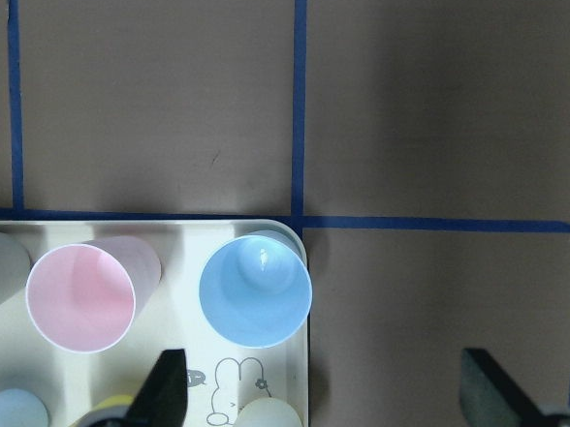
Input: Alignment to the cream bear tray near x=229, y=376, two components please: lateral and vertical. (Unit: inches) Use a full sentence.
Output: To aim the arm at the cream bear tray near x=229, y=376, jog it 2.7 in to the left and 4.7 in down.
Input: Relative to my gripper, is the cup near x=89, y=289 on the left or the right? Use a full sentence.
Output: Horizontally, the cup near x=89, y=289 is offset from the gripper to the left.
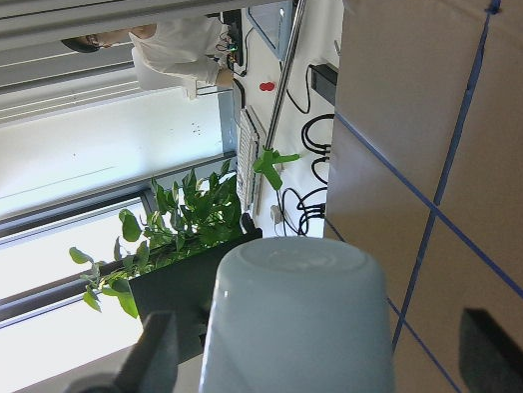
Input: Alignment to the white cup near x=299, y=323, two components please: lateral and vertical. (Unit: inches) Use a full sentence.
Output: To aim the arm at the white cup near x=299, y=323, jog it 0.2 in to the left and 0.4 in up.
